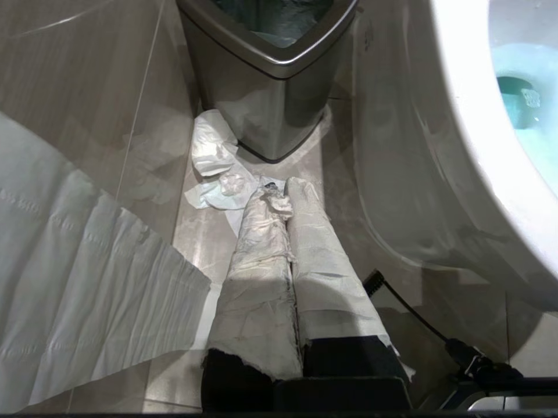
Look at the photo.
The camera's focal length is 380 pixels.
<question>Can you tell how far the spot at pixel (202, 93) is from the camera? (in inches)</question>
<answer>28.3 inches.</answer>
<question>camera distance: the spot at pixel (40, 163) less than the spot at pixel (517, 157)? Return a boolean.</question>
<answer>True</answer>
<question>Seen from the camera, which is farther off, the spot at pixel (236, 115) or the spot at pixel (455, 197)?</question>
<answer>The spot at pixel (236, 115).</answer>
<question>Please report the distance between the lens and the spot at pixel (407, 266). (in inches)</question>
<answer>30.4 inches.</answer>
